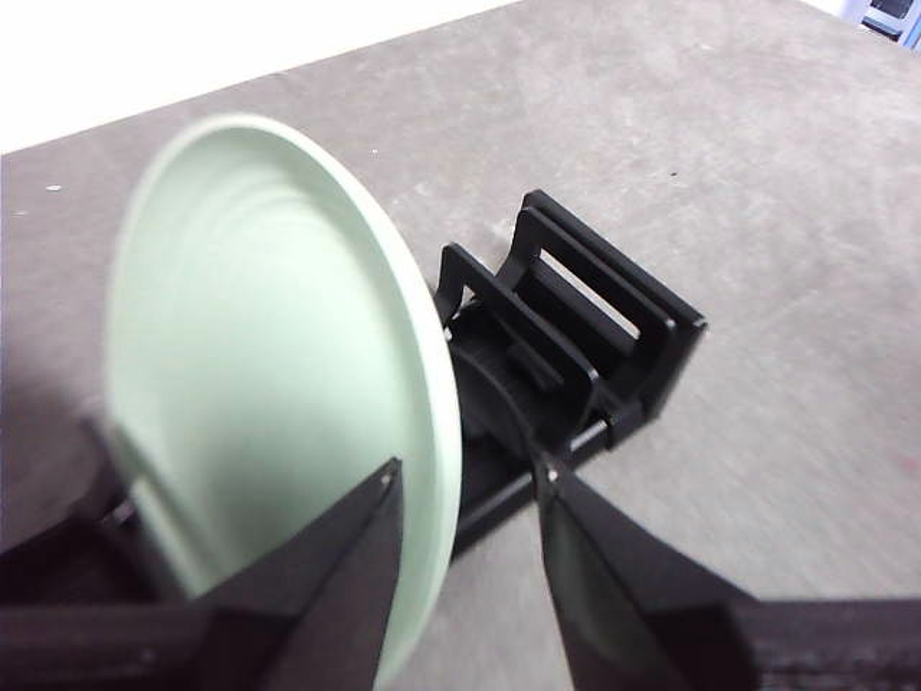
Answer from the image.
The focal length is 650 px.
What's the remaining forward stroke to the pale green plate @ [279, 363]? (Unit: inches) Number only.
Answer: 3.7
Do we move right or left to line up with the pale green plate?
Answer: left
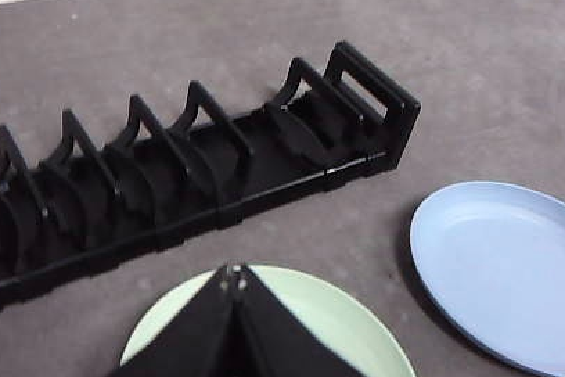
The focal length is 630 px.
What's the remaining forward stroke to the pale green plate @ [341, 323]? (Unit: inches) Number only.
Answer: 10.8
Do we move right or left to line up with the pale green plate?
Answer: right
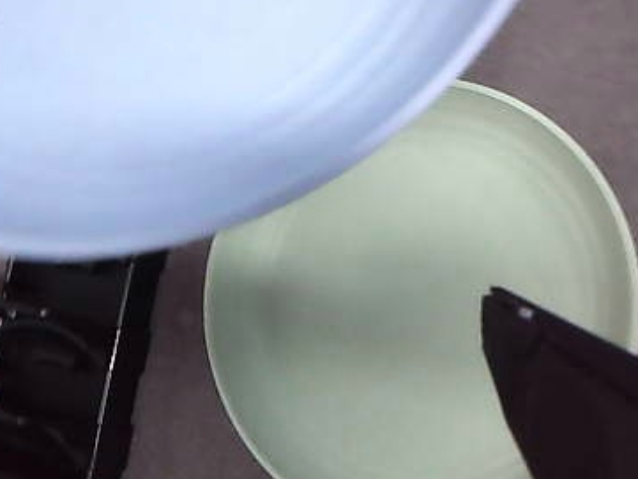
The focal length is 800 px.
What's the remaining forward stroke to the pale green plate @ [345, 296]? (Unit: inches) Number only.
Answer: 9.1
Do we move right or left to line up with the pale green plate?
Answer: right
